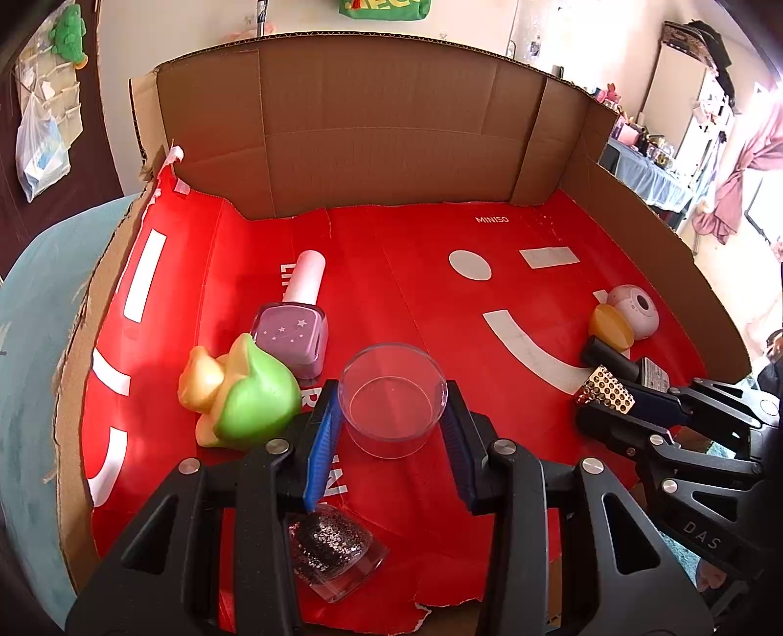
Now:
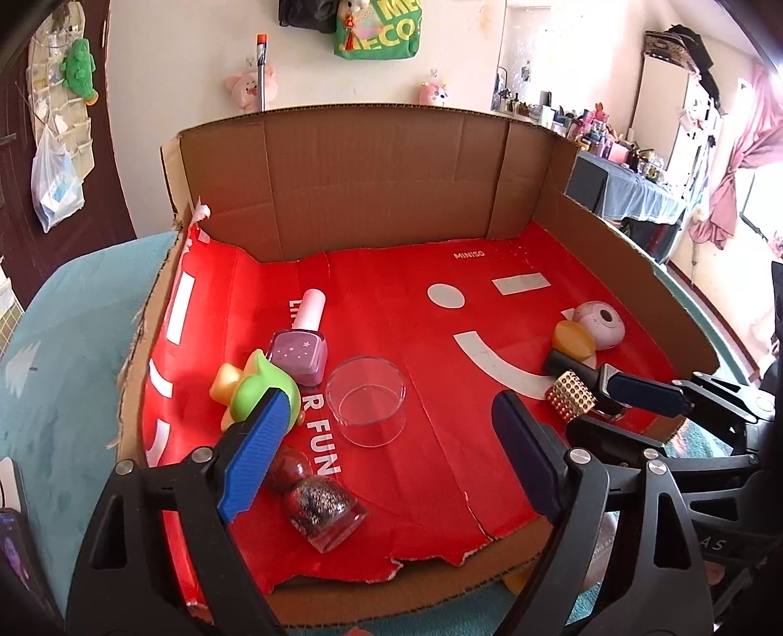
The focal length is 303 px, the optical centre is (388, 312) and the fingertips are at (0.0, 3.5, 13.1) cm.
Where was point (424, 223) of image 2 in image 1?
[443, 180]
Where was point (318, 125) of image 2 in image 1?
[326, 57]
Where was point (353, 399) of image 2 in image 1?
[365, 395]
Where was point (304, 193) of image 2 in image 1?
[304, 136]
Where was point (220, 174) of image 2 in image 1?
[204, 113]
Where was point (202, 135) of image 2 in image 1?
[184, 67]
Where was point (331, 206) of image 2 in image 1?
[336, 153]
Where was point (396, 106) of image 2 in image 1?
[422, 40]
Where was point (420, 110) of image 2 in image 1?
[450, 48]
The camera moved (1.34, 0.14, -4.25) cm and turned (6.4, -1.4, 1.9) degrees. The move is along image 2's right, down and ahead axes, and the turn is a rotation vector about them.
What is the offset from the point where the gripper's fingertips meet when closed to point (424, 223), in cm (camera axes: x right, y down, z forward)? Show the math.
In image 1: (443, 180)
Lens distortion: too large to triangulate
Estimated depth ≈ 28.1 cm
Right of the camera ≈ 3.4 cm
Down from the camera ≈ -8.5 cm
From the fingertips = (right, down, depth) − fingertips = (3.4, -8.5, 28.1) − (0.0, 3.5, 13.1) = (3.4, -12.0, 15.0) cm
Between the fingers? no
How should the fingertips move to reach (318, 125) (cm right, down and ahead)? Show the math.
In image 1: (326, 57)
Lens distortion: too large to triangulate
Estimated depth ≈ 19.0 cm
Right of the camera ≈ -5.2 cm
Down from the camera ≈ -13.9 cm
From the fingertips = (right, down, depth) − fingertips = (-5.2, -13.9, 19.0) − (0.0, 3.5, 13.1) = (-5.2, -17.4, 5.9) cm
Between the fingers? no
